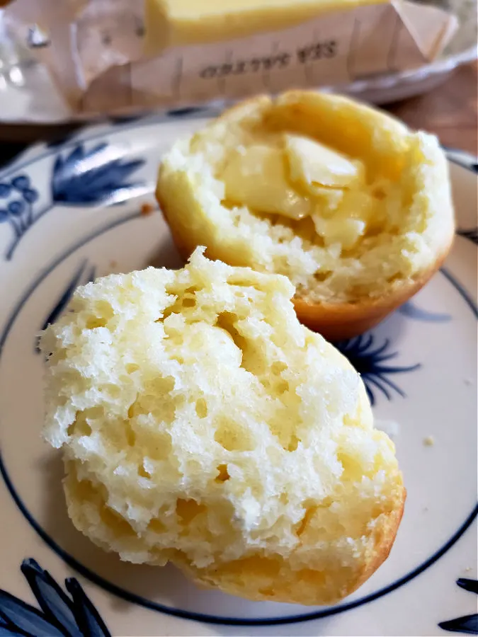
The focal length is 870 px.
| the bread roll located at (219, 433) grip opening (m) | 0.07 |
| far object the pat of butter located at (262, 182) vs the bread roll located at (219, 433) | pat of butter |
| estimated 3D distance, the pat of butter located at (262, 182) to the bread roll located at (219, 433) (m) | 0.06 |
